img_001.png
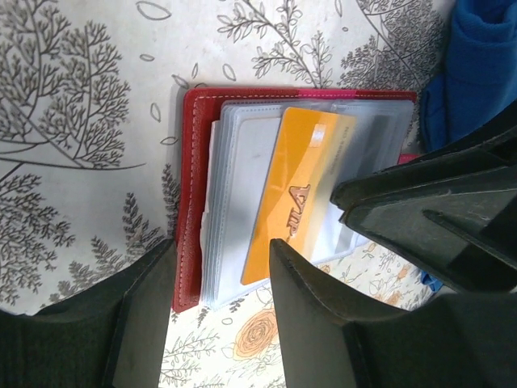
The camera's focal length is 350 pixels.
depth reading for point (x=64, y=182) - 10.9 centimetres
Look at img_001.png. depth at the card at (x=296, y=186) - 17.1 centimetres
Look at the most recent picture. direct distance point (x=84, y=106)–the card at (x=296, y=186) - 10.1 centimetres
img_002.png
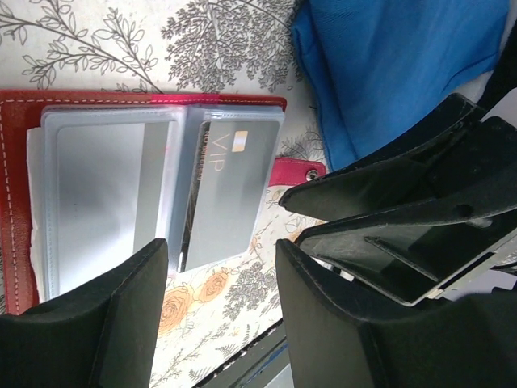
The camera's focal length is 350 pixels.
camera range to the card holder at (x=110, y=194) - 13.6 centimetres
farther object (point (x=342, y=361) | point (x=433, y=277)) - point (x=433, y=277)
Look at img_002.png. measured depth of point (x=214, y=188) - 17.8 centimetres
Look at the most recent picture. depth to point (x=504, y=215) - 17.7 centimetres
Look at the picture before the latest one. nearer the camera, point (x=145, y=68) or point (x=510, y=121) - point (x=145, y=68)
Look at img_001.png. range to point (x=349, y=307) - 7.5 centimetres
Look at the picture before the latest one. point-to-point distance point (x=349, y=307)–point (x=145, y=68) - 9.4 centimetres
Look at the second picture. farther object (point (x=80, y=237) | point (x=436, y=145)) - point (x=436, y=145)
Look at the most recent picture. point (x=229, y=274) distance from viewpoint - 26.3 centimetres
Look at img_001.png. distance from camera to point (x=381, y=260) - 29.6 centimetres
